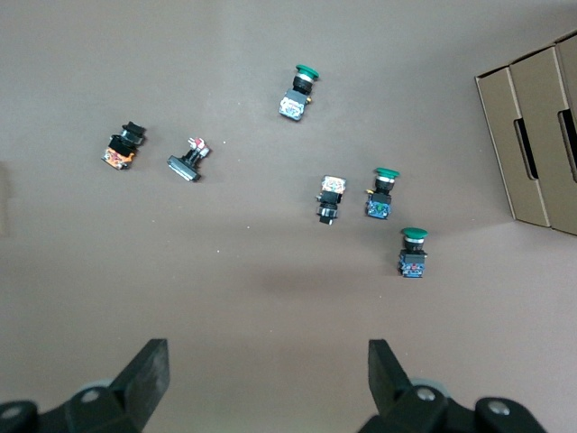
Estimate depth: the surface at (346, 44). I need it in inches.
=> Depth: 21.3 inches.
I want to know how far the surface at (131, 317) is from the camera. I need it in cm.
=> Maybe 62.9 centimetres.
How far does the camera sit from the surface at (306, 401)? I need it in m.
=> It's 0.649 metres away.
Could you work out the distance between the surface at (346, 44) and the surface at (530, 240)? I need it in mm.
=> roughly 447 millimetres
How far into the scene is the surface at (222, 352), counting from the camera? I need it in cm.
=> 63.6 centimetres, roughly.
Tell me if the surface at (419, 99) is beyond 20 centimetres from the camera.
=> Yes
